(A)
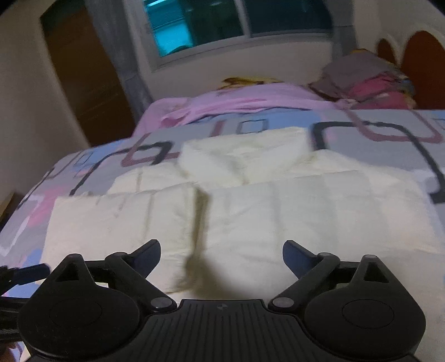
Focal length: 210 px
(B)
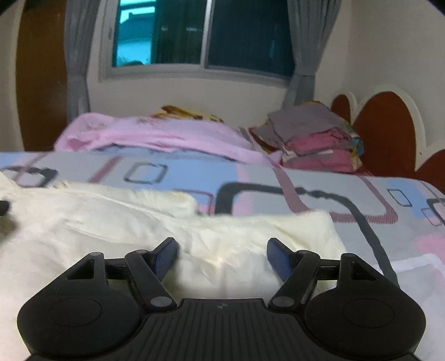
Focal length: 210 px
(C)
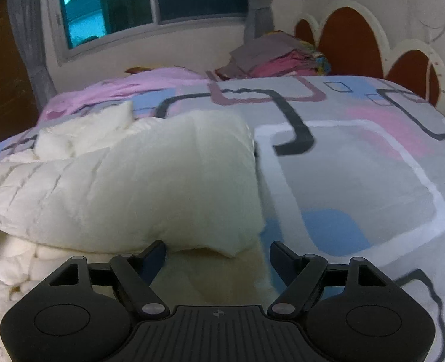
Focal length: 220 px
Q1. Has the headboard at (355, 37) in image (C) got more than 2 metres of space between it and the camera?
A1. no

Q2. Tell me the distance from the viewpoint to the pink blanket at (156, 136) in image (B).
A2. 0.529 metres

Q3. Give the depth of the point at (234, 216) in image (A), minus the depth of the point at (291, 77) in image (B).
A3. -1.270 metres

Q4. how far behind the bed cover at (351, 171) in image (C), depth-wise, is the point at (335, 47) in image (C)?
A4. 0.860 metres

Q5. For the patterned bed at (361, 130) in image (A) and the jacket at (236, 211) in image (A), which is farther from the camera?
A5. the patterned bed

